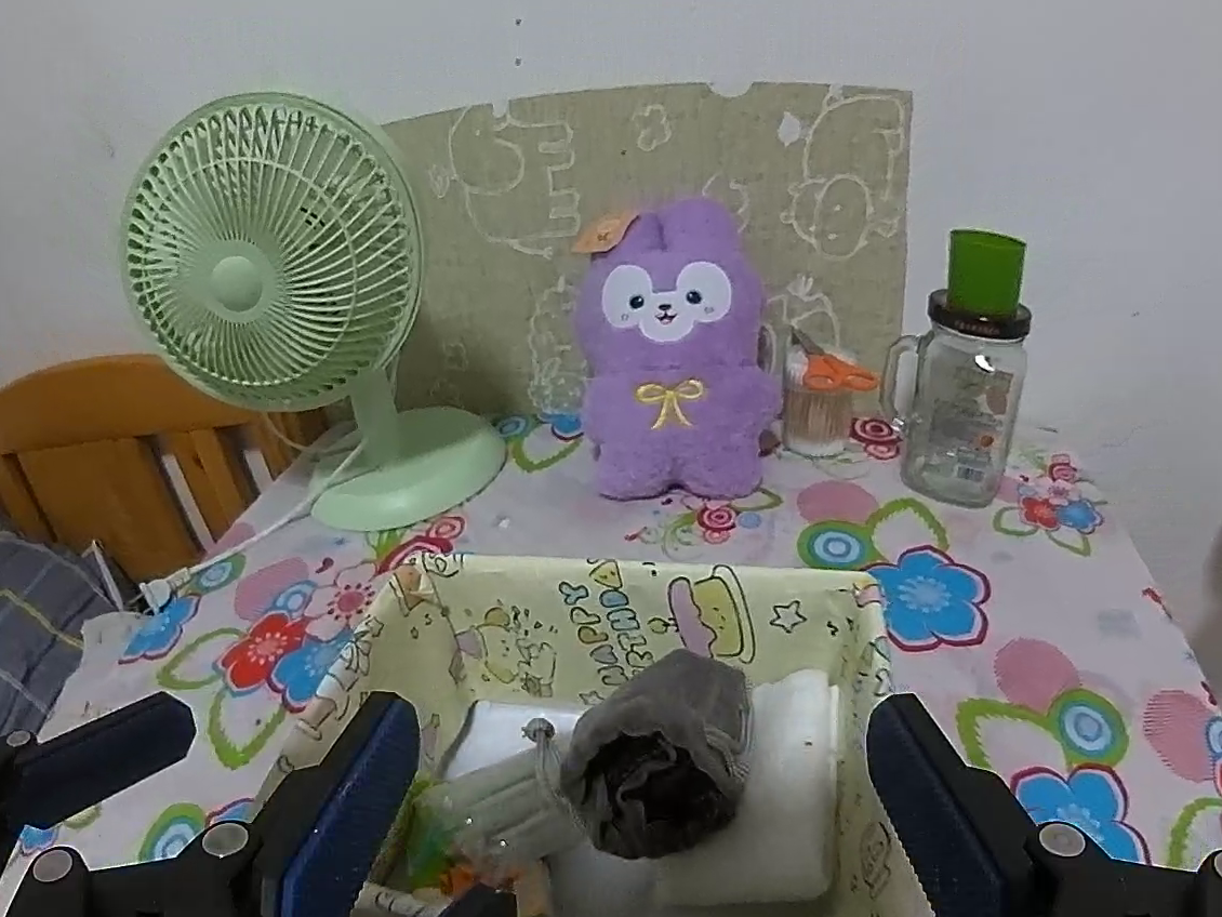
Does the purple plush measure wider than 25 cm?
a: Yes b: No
b: No
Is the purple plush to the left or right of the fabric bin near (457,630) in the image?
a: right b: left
a: right
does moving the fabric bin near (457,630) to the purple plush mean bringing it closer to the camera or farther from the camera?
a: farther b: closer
a: farther
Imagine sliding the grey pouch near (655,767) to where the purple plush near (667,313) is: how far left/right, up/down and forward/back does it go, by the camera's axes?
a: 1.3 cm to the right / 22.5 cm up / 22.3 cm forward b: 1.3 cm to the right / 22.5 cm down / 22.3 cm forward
a: 1.3 cm to the right / 22.5 cm up / 22.3 cm forward
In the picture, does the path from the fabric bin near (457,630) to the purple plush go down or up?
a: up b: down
a: up
